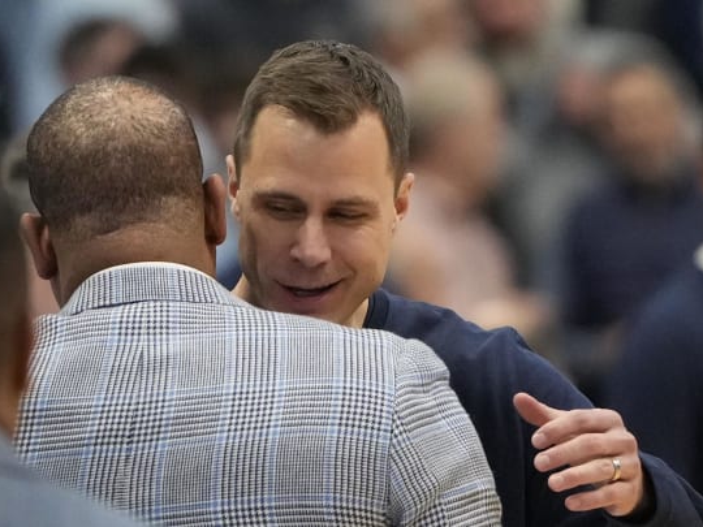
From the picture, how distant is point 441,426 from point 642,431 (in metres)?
5.29

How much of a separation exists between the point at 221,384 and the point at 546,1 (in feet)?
42.5

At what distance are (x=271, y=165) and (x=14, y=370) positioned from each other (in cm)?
299

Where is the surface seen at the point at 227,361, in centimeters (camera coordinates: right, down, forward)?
(-19, 15, 606)

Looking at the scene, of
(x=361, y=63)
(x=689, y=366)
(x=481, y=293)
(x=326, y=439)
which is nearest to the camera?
(x=326, y=439)

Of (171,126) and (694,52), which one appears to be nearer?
(171,126)

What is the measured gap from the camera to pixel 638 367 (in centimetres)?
1166

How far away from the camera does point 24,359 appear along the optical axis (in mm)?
4631

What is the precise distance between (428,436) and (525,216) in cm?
1086

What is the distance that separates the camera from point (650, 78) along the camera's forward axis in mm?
17054

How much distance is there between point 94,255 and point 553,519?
47.1 inches

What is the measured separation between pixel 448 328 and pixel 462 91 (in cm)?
819

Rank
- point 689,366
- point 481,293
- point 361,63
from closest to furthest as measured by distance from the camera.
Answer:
point 361,63
point 689,366
point 481,293

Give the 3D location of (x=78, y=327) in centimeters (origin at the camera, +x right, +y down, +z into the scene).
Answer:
(-42, 10, 627)

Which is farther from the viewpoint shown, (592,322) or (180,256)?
(592,322)

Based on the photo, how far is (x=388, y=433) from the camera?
19.6 ft

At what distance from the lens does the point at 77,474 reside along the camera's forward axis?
6.01m

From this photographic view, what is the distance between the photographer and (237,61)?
16498 mm

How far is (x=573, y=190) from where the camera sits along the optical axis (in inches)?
680

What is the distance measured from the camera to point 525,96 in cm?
1824

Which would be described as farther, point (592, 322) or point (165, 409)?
point (592, 322)

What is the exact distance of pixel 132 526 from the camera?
433cm

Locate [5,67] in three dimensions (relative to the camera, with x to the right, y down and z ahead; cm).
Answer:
(-149, -84, 1734)
